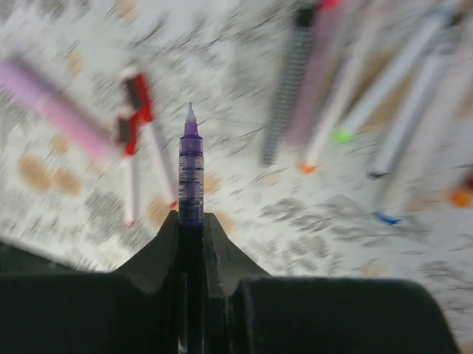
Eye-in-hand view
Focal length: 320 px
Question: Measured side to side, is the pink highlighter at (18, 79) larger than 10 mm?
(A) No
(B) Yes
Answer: B

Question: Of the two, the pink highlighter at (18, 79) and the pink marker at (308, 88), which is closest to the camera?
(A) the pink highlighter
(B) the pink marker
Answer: B

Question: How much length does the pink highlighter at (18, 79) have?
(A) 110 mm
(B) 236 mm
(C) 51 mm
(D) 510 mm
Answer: A

